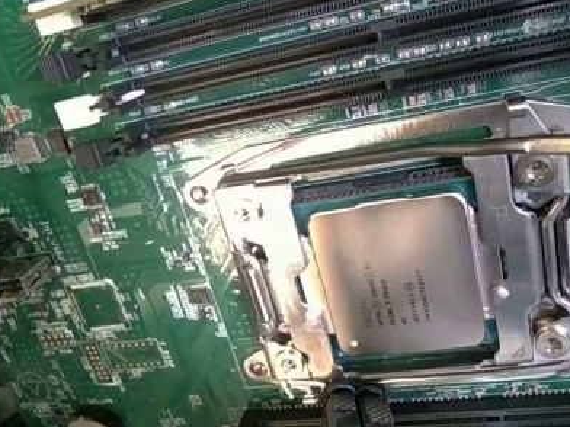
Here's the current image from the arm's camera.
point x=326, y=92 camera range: 13cm
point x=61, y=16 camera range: 12cm
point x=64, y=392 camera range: 20cm
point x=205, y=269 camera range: 16cm
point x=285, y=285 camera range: 15cm
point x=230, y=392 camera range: 18cm
